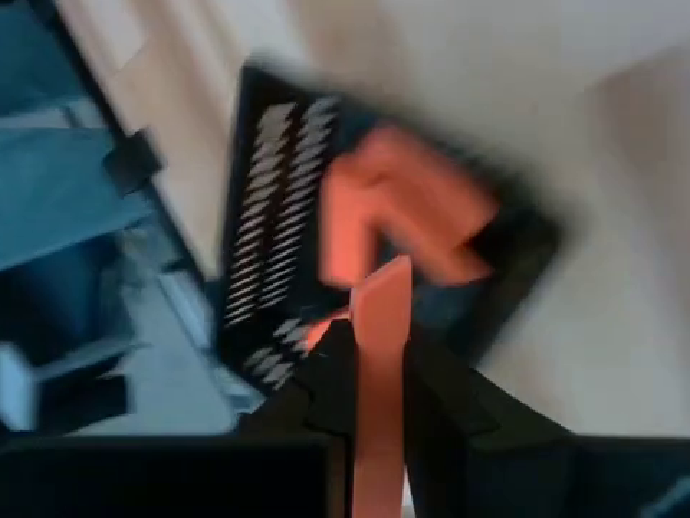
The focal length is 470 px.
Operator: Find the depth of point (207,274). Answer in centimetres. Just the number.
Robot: 29.9
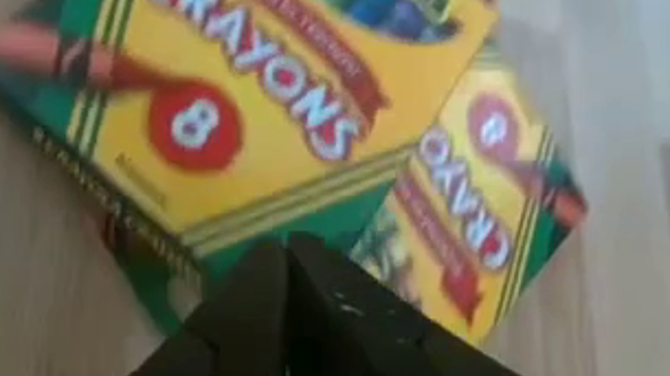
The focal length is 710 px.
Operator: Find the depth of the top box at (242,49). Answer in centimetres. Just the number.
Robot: 13.7
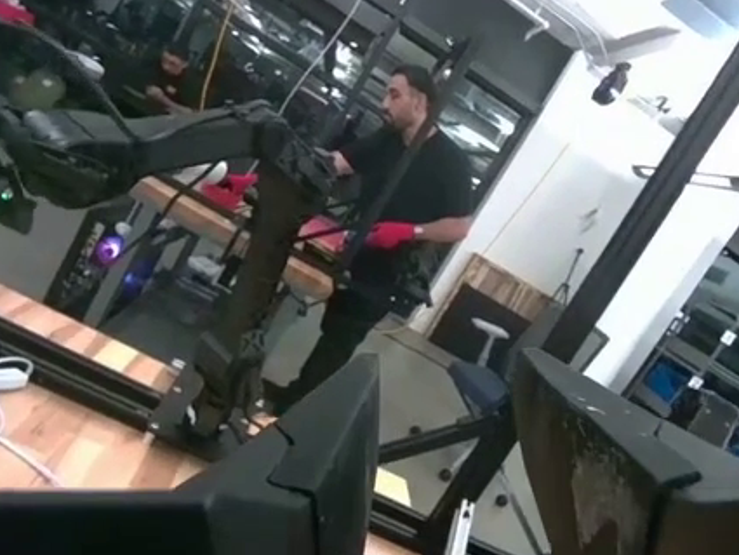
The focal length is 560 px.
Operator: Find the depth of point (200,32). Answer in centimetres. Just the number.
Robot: 446.6
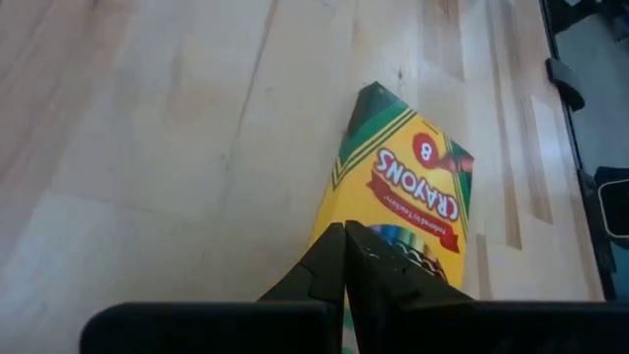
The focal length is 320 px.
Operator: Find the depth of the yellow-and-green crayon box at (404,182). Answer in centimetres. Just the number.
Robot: 14.2
